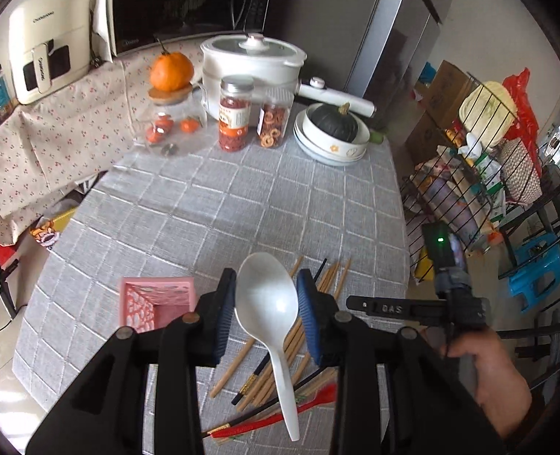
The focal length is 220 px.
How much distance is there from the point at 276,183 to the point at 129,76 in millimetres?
459

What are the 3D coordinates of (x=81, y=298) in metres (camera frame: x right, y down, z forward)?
(-0.283, 0.107, 0.216)

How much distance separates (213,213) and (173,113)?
19.7 cm

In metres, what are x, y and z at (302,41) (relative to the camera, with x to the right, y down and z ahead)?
(0.091, -0.650, 0.587)

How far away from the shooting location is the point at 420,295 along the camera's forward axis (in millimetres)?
625

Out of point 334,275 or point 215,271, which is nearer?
point 215,271

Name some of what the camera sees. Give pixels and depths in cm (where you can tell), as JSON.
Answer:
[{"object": "table", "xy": [210, 205], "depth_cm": 34.7}, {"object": "white spoon", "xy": [270, 311]}, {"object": "pink holder", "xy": [155, 303], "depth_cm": 24.0}]

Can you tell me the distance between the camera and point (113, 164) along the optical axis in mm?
459

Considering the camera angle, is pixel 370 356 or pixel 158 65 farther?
pixel 158 65

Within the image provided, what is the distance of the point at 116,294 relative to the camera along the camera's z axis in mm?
239

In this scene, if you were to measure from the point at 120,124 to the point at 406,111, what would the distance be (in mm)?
1973

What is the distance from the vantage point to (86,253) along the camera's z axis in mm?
250

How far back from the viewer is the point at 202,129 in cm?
43.5

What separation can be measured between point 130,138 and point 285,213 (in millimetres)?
476

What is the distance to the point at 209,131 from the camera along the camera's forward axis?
44.0cm

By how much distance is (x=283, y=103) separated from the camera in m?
0.369

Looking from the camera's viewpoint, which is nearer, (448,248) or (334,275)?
(448,248)

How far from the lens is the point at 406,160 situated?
105.5cm
